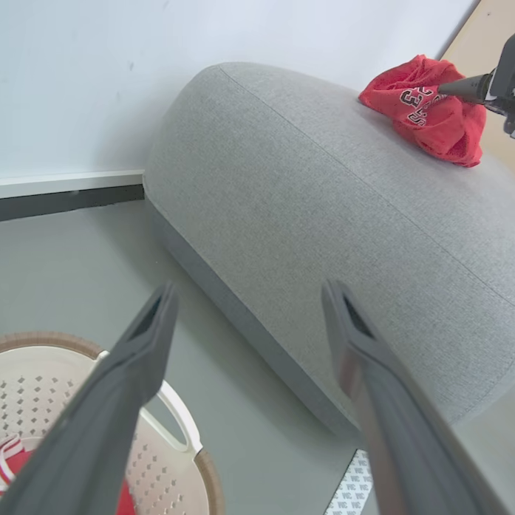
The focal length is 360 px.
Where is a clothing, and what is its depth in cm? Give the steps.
Pixel: (440, 123)
Opposite edges: (390, 69), (479, 144)
Size in pixels = sqrt((479 - 390)^2 + (144 - 69)^2) = 116 px
Physical size ≈ 15.4 cm
Distance = focal length * physical size / size in pixels = 360 * 15.4 / 116 = 47.8 cm
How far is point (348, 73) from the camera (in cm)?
94.4
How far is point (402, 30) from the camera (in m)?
0.99
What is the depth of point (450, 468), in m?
0.06
